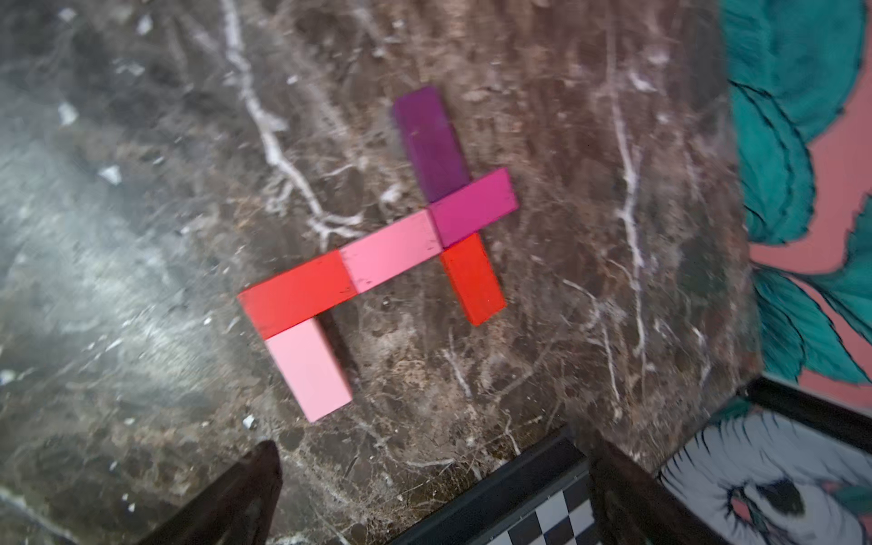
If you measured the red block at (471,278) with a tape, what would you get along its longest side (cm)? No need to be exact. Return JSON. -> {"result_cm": 6}
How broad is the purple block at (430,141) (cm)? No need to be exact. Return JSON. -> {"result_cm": 3}
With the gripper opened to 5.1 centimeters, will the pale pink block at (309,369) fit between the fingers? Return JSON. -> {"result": true}
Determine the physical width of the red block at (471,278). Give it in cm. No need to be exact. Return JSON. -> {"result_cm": 3}
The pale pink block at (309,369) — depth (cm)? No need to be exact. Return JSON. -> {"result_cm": 19}
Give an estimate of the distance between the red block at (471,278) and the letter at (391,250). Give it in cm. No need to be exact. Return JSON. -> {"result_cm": 6}
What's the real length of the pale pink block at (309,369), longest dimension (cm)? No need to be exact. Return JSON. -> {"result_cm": 6}
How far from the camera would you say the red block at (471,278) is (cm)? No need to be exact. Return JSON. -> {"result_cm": 22}
